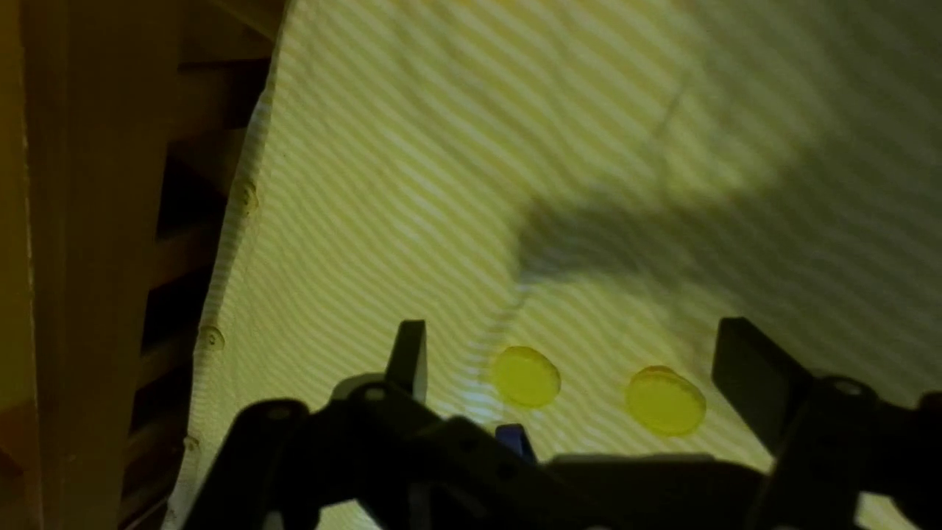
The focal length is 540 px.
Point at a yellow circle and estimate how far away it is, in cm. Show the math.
Pixel: (665, 403)
Endpoints: (631, 381), (698, 424)
Span in pixels = sqrt((698 - 631)**2 + (424 - 381)**2) = 80 px
Actual span ~ 3.2 cm
Distance = focal length * actual span / span in pixels = 540 * 3.2 / 80 = 21.6 cm
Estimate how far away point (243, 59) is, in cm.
26.0
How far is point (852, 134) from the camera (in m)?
0.158
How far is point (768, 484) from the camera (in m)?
0.078
